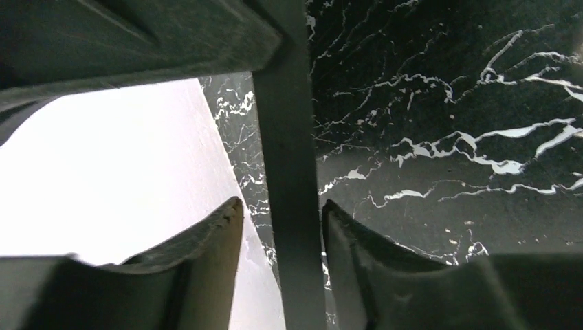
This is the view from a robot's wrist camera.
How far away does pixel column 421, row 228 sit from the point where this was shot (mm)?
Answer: I'd say 311 mm.
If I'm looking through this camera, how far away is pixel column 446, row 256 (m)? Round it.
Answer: It's roughly 0.30 m from the lens.
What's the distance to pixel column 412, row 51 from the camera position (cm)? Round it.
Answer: I'd estimate 26 cm.
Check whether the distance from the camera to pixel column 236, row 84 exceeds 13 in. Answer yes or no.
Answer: yes
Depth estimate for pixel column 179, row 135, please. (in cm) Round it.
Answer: It's about 64 cm away.
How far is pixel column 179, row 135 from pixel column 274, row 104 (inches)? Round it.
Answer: Best guess: 23 in.
